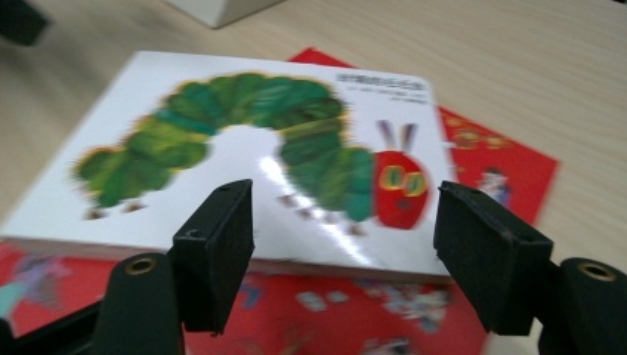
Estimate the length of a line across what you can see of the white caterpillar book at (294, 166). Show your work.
True size ≈ 17.7 cm
Opposite edges: (61, 149), (452, 179)
Size in pixels = √((452 - 61)² + (179 - 149)²) = 392 px
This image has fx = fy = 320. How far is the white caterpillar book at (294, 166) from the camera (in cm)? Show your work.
Distance = focal length × true size / size in pixels = 320 × 17.7 / 392 = 14.4 cm
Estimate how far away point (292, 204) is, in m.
0.134
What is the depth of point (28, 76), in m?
0.219
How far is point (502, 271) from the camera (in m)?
0.064
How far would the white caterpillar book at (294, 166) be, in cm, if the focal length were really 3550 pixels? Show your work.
Distance = focal length × true size / size in pixels = 3550 × 17.7 / 392 = 160.3 cm
